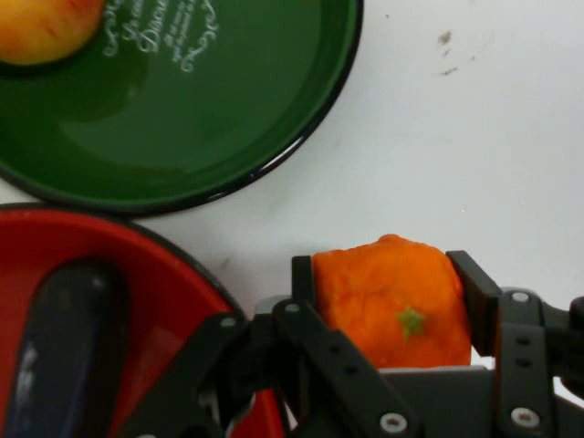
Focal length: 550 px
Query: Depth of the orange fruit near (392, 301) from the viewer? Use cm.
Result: Around 16.5 cm.
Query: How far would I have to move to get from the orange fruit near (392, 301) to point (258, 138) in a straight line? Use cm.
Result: Around 14.7 cm.
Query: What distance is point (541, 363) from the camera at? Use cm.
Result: Around 10.8 cm.
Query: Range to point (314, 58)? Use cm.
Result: Around 29.2 cm.
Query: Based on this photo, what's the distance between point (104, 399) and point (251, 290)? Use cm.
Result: Around 8.2 cm.
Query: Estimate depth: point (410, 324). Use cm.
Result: Around 16.1 cm.
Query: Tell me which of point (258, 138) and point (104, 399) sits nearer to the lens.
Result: Point (104, 399).
